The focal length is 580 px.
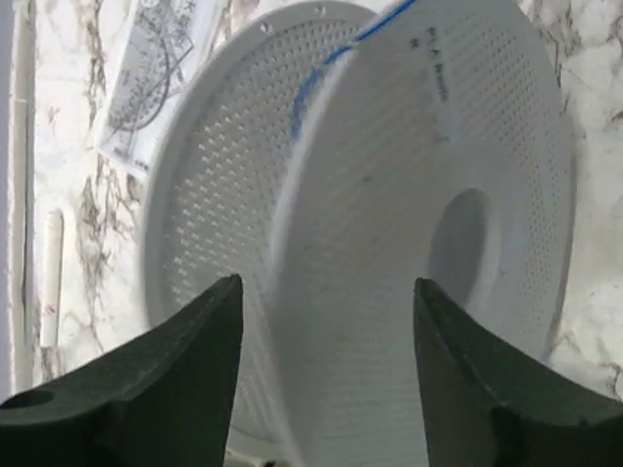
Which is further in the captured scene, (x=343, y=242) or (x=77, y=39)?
(x=77, y=39)

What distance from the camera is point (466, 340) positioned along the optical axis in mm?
100

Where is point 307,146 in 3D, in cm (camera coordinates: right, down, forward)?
(-0.1, -2.6, 17.4)

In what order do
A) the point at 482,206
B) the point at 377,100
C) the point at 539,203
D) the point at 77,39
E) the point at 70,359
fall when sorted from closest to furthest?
the point at 377,100
the point at 482,206
the point at 539,203
the point at 77,39
the point at 70,359

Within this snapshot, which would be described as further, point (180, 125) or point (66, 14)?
point (66, 14)

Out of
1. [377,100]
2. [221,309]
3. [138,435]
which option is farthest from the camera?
[377,100]

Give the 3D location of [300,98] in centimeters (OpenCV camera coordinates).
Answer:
(-0.4, -4.6, 20.0)

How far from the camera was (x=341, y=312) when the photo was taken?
0.19 m

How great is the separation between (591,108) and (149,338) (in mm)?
265

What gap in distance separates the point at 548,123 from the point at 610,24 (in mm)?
68

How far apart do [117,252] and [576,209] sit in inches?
13.66

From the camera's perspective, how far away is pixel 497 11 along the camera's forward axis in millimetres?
217

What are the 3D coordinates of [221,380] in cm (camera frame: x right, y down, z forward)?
(-1.9, 3.1, 12.4)

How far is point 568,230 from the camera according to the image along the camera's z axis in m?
0.30

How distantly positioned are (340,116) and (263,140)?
32mm

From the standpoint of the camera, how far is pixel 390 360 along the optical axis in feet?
0.69

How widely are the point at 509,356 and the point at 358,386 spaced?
0.372 feet

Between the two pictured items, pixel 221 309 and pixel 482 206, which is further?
pixel 482 206

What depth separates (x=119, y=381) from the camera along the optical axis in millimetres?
85

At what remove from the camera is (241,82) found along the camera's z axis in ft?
0.63

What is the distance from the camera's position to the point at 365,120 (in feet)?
0.60

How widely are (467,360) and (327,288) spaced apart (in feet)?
0.33

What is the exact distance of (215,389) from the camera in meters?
0.12
